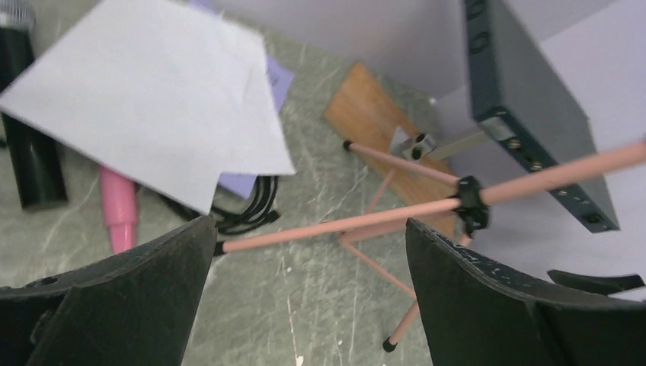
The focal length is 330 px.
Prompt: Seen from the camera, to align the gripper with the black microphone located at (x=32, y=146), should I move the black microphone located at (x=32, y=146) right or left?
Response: right

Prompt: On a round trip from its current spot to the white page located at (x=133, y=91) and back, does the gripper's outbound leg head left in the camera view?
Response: yes

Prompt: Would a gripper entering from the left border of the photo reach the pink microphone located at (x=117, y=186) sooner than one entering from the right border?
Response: yes

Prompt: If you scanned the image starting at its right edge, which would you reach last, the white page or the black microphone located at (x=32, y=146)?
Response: the black microphone

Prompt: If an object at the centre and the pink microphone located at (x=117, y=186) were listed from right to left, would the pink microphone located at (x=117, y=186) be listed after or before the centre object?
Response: after

